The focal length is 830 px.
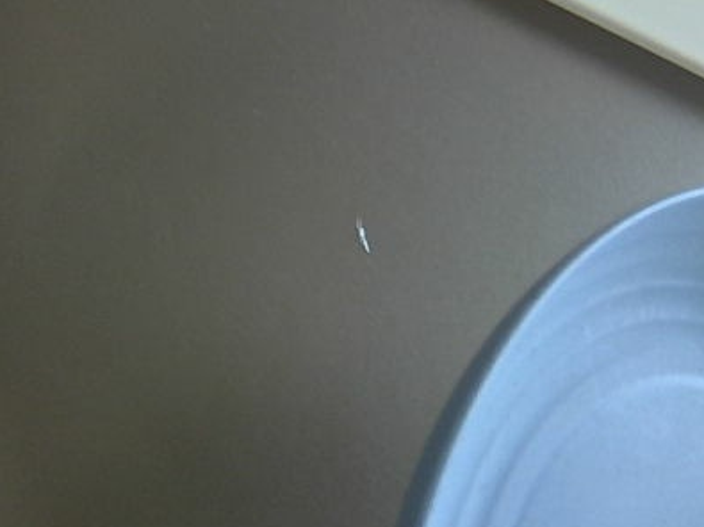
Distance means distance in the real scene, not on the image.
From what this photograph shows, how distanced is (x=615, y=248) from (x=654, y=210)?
0.040 ft

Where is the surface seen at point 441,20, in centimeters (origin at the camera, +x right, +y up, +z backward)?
(3.0, 8.2, -28.5)

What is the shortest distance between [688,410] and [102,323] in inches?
6.13

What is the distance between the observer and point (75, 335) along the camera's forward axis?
8.75 inches

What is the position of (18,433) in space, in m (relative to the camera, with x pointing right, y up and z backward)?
(-0.088, -0.045, -0.214)

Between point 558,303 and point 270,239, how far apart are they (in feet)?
0.325

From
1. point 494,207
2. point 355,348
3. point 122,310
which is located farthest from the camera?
point 494,207

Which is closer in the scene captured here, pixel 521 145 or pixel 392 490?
pixel 392 490

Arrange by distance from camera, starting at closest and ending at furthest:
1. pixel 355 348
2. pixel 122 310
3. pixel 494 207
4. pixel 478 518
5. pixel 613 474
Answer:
pixel 478 518 → pixel 613 474 → pixel 122 310 → pixel 355 348 → pixel 494 207

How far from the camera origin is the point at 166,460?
9.10 inches

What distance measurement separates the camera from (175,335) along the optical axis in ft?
0.771

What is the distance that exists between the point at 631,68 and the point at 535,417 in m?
0.187

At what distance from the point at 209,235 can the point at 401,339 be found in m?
0.072

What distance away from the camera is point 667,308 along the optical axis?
203 millimetres

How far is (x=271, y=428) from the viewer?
0.246m

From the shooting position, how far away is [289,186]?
25.5 centimetres

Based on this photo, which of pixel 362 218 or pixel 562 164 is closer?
pixel 362 218

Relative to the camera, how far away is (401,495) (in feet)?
0.871

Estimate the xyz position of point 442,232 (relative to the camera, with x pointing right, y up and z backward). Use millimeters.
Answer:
(30, 10, -280)

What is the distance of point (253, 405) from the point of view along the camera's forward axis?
245mm

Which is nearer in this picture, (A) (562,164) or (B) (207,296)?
(B) (207,296)

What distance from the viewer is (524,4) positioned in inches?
11.89
